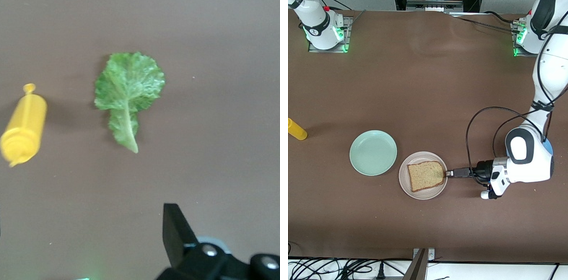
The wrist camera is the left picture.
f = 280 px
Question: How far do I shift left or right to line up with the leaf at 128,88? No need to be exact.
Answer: Right by 6 cm

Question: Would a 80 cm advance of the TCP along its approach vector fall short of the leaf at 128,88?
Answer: No

